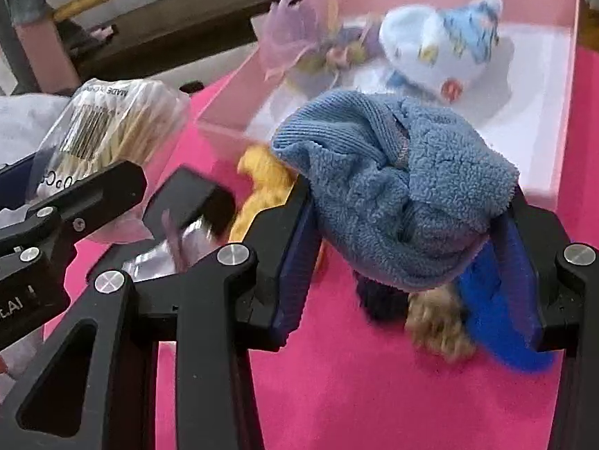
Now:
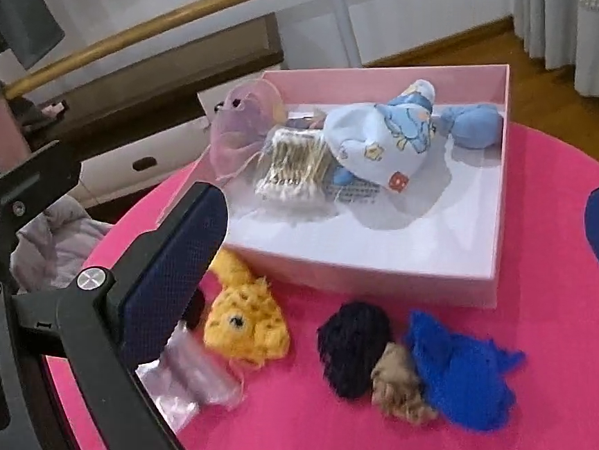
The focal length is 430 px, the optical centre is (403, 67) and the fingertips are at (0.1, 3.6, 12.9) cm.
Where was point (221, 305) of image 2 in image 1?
[252, 207]
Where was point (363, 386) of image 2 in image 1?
[397, 309]
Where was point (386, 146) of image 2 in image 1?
[442, 49]
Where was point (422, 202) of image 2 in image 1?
[477, 114]
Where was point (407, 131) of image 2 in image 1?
[468, 37]
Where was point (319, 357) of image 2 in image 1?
[353, 273]
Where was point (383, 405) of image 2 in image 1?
[417, 333]
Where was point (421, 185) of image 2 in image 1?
[477, 97]
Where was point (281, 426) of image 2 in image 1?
[301, 349]
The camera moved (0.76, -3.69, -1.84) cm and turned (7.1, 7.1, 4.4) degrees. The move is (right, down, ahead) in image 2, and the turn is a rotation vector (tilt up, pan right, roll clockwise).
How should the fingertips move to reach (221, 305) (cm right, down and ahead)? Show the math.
Same point in image 1: (252, 207)
Lens distortion: too large to triangulate
Depth ≈ 24.8 cm
Right of the camera ≈ -12.8 cm
Down from the camera ≈ 16.7 cm
Offset = (right, down, depth) − fingertips = (-12.8, 16.7, 24.8) − (0.1, 3.6, 12.9) = (-12.9, 13.1, 11.9) cm
Between the fingers? no
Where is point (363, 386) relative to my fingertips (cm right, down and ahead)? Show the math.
Same point in image 1: (397, 309)
Lens distortion: too large to triangulate
Depth ≈ 21.1 cm
Right of the camera ≈ -2.5 cm
Down from the camera ≈ 19.7 cm
Offset = (right, down, depth) − fingertips = (-2.5, 19.7, 21.1) − (0.1, 3.6, 12.9) = (-2.6, 16.1, 8.2) cm
Between the fingers? no
